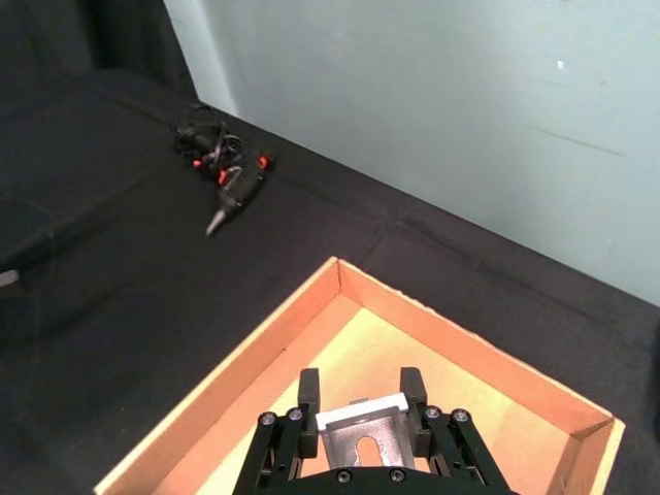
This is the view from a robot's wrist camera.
Question: Straight-line distance, the box floor located at x=340, y=352 to the spot at x=590, y=347? In cm, please.
Answer: around 17.8 cm

Question: What's the camera depth reading for the box floor located at x=340, y=352? In cm, please.
Answer: around 29.4 cm

Question: Verify: the spot at x=485, y=475 has smaller depth from the camera than the spot at x=373, y=262.
Answer: yep

Question: Say the depth of the spot at x=590, y=347. In cm, please.
Answer: around 28.7 cm

Question: Depth check: which is nearer the camera, the spot at x=93, y=145 or the spot at x=141, y=335?
Answer: the spot at x=141, y=335

